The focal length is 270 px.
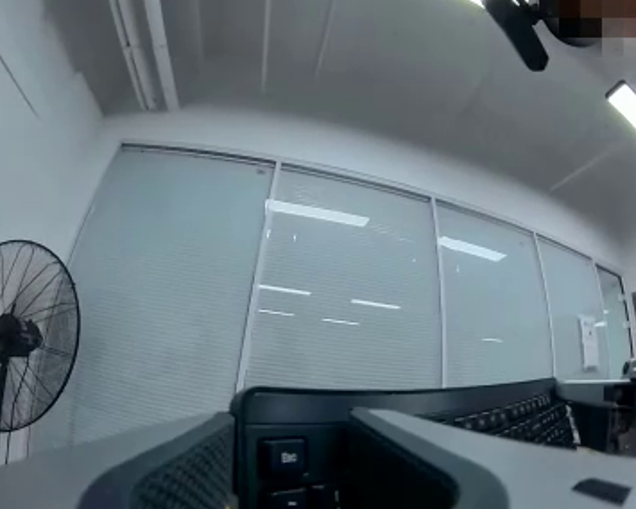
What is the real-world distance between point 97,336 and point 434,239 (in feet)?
3.94

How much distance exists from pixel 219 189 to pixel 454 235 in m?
0.86

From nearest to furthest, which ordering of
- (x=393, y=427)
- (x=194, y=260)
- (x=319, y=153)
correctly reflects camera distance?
(x=393, y=427) < (x=194, y=260) < (x=319, y=153)

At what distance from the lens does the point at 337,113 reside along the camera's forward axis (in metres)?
1.13

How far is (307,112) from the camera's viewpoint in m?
1.09

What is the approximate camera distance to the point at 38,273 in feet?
1.59

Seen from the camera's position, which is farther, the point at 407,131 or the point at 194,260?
the point at 407,131

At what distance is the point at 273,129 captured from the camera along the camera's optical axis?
3.349 ft

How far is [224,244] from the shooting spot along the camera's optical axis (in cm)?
83.3

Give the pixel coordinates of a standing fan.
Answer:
(0,348)

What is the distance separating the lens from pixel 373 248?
35.77 inches

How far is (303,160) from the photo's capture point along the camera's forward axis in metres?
0.96

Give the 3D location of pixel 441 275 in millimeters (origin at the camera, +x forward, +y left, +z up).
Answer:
(921, -437, -66)

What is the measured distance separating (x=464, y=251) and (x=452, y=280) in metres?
0.13

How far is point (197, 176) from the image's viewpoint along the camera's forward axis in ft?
2.90

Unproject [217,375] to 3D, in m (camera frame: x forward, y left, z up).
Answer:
(0.717, 0.296, -0.359)

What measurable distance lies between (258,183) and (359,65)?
3.001ft

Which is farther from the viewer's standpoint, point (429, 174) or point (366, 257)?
point (429, 174)
